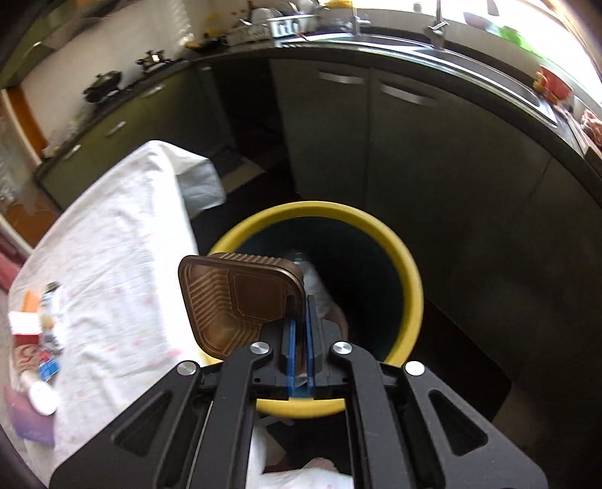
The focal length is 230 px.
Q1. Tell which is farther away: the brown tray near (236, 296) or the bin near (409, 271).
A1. The bin is further.

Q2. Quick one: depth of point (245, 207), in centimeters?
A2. 120.8 cm from the camera.

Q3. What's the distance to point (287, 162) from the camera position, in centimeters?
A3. I'd estimate 100.0 cm.

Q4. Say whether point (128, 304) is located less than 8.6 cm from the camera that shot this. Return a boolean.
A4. false

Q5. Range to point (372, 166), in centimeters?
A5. That's 59.3 cm.

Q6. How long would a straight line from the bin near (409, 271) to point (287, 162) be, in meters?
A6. Estimated: 0.901 m.

